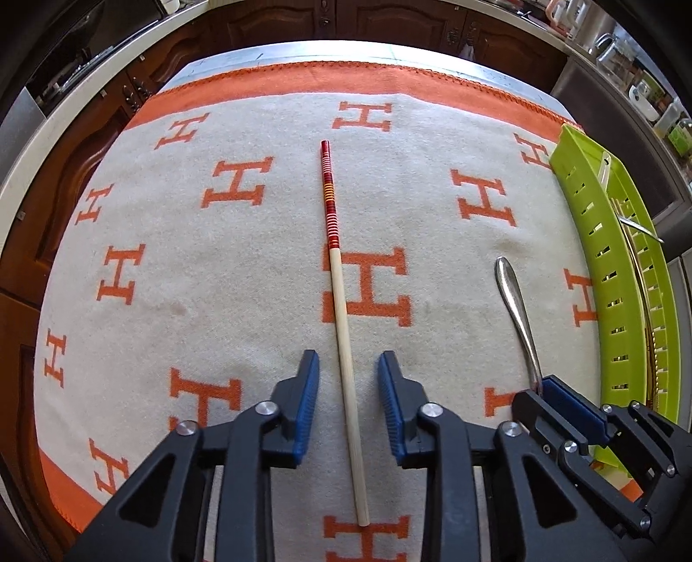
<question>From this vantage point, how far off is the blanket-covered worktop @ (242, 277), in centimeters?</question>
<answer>14.0 centimeters</answer>
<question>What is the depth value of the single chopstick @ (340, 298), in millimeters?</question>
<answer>135 millimeters</answer>
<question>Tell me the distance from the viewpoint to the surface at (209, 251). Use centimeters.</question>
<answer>14.4 centimeters</answer>
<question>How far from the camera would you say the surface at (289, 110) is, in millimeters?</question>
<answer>187 millimeters</answer>
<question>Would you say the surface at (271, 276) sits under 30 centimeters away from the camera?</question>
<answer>yep</answer>
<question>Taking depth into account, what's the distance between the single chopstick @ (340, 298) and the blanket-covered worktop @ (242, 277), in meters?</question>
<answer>0.055 meters</answer>
